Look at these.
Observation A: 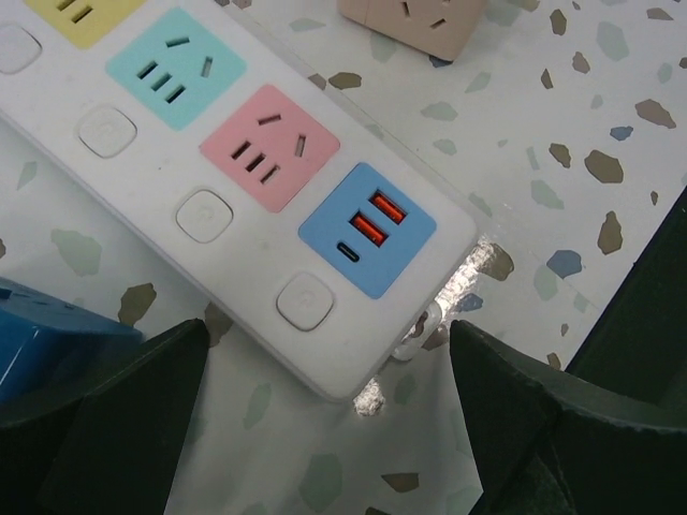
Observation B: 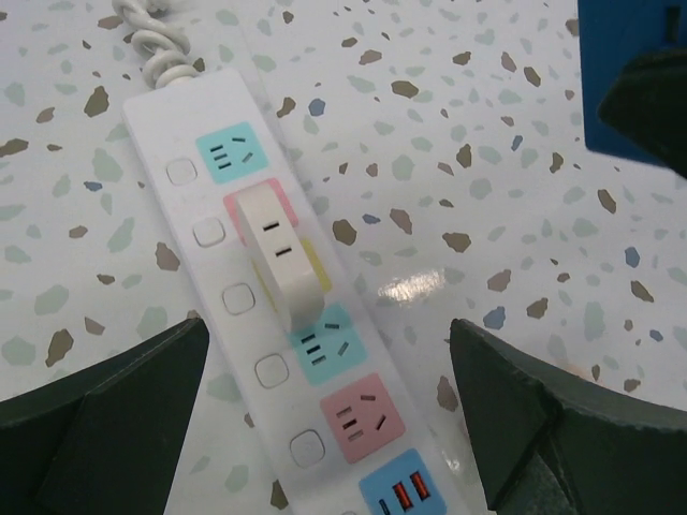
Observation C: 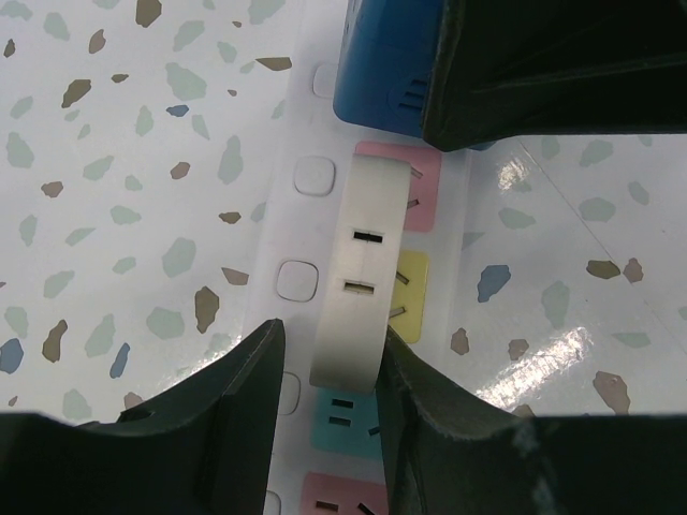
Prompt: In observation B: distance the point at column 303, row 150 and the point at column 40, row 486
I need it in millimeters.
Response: roughly 250 millimetres

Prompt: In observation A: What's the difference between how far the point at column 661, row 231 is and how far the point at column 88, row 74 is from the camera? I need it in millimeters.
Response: Depth difference is 47 millimetres.

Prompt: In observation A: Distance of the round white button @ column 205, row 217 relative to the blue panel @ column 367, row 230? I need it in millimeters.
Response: Estimated: 51 millimetres.

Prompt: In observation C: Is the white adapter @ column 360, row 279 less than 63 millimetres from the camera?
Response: no

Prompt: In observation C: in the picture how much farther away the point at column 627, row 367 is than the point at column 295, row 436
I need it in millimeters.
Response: Around 23 millimetres deeper.

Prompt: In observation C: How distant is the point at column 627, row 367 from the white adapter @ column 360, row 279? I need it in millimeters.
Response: I get 138 millimetres.

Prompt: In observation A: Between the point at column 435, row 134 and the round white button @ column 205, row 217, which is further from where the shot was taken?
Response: Looks like the point at column 435, row 134.

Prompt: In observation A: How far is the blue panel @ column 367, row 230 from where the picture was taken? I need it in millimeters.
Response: Looks like 135 millimetres.

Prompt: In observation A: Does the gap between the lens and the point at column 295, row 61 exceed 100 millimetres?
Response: yes

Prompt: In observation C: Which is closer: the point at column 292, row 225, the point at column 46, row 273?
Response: The point at column 292, row 225 is closest.

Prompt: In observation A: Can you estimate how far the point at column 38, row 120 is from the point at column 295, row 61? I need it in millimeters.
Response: It comes to 98 millimetres.

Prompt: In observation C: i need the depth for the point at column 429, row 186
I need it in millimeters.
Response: Maybe 161 millimetres.

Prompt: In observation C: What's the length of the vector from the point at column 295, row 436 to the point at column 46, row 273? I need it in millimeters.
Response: Straight line: 147 millimetres.

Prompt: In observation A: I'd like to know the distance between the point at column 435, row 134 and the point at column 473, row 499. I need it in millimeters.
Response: Roughly 144 millimetres in a straight line.

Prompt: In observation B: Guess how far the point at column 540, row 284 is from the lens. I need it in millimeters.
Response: The depth is 283 millimetres.

